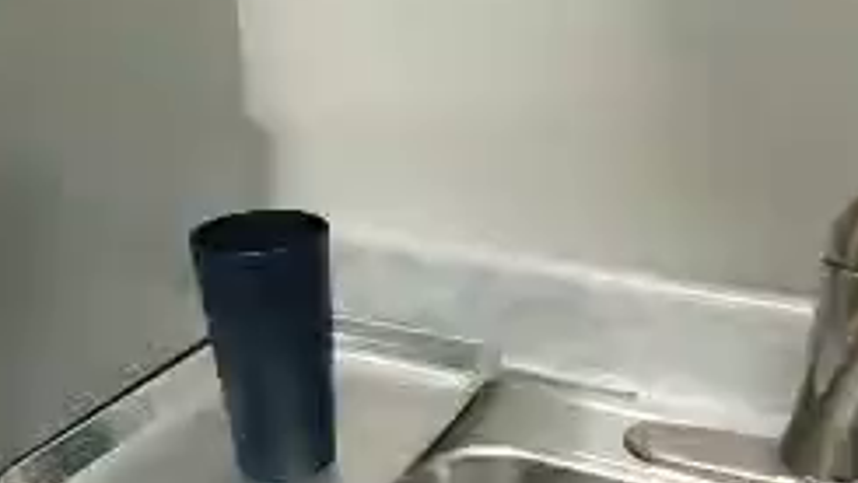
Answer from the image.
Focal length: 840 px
Any idea how wide the dark blue cup at pixel 264,257 is? Tell me briefly.
Probably around 72 millimeters.
How long is the dark blue cup at pixel 264,257? Tell me briefly.
About 182 millimeters, I think.
between the dark blue cup at pixel 264,257 and the tray which is further from camera
Tell me briefly.
The tray.
How far is it from the dark blue cup at pixel 264,257 over to the tray at pixel 155,463? Tell me briefly.
Close to 184 millimeters.
